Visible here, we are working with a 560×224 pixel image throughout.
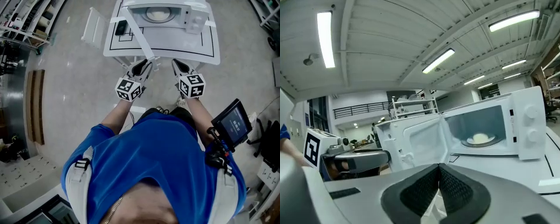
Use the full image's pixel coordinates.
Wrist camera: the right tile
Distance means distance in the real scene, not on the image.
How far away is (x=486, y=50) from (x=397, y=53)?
294.8cm

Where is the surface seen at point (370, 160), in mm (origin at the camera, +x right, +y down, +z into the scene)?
(-87, 79, 135)

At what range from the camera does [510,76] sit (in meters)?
3.10

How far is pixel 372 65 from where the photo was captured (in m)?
2.46

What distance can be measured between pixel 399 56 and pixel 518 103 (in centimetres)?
282.9

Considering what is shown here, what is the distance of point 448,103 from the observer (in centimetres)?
485.9

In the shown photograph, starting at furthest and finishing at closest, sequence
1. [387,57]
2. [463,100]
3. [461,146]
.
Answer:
[463,100] → [387,57] → [461,146]

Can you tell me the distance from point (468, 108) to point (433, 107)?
161.10 inches

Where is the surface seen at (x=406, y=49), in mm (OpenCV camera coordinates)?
(-419, -1648, 2157)

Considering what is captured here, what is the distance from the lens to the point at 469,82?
4212 mm

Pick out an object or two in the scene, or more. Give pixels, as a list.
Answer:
- open microwave (526, 125)

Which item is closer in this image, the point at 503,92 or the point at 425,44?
the point at 425,44

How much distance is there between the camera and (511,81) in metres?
3.12

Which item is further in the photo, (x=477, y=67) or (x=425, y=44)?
(x=477, y=67)

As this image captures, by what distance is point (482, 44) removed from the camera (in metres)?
2.07

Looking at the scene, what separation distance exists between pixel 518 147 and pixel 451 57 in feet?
11.16

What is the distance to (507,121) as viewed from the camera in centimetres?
22.2

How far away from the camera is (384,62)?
247.8cm
